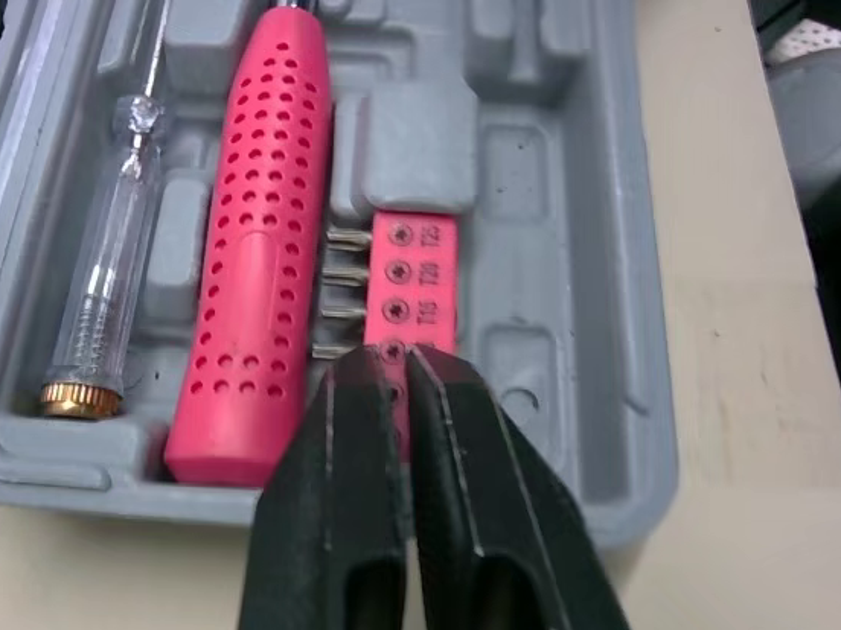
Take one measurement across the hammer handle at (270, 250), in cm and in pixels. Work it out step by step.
Real span ≈ 2.1 cm
Endpoints: (206, 239), (317, 259)
Span in the image = √((317 - 206)² + (259 - 239)²) = 113 px
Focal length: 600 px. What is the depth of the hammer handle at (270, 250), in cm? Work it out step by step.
Distance = focal length · real span / span in the image = 600 · 2.1 / 113 = 11.2 cm
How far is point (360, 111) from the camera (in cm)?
12.2
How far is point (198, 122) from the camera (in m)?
0.140
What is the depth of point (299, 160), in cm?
11.9
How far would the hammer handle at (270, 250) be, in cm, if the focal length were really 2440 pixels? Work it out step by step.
Distance = focal length · real span / span in the image = 2440 · 2.1 / 113 = 45.3 cm
